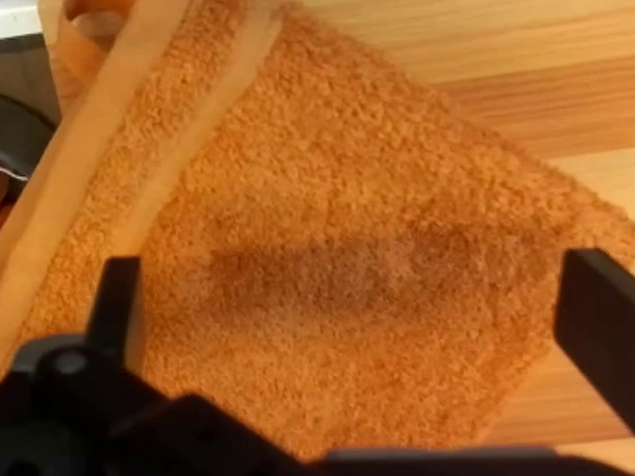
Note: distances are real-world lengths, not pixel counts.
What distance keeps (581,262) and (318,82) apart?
0.078 meters

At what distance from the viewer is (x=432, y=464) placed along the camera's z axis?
95 millimetres

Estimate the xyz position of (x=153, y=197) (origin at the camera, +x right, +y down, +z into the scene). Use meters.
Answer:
(-0.045, -0.011, 0.204)

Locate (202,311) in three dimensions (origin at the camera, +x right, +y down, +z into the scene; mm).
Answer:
(-33, 21, 216)

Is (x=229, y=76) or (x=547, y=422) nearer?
(x=229, y=76)

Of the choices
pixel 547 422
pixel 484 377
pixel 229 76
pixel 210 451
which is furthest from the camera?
pixel 547 422

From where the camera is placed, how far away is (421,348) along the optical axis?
22.1 centimetres

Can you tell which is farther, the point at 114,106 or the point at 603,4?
the point at 603,4

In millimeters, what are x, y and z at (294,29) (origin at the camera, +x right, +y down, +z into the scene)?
(-6, -53, 193)

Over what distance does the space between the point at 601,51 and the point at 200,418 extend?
0.195m

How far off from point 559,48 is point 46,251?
6.42 inches

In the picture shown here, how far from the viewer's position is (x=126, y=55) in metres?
0.193

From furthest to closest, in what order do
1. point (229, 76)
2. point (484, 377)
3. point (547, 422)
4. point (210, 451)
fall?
point (547, 422)
point (484, 377)
point (229, 76)
point (210, 451)

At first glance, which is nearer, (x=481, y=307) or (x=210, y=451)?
(x=210, y=451)

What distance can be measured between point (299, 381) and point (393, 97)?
0.279ft

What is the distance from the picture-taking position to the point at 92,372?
4.23 inches

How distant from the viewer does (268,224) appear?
0.209 meters

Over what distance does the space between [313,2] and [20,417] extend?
15.8 centimetres

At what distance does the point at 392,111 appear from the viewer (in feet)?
0.657

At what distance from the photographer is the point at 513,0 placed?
9.09 inches

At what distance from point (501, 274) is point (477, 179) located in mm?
27

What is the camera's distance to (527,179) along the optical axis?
0.676ft

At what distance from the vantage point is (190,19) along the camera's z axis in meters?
0.191
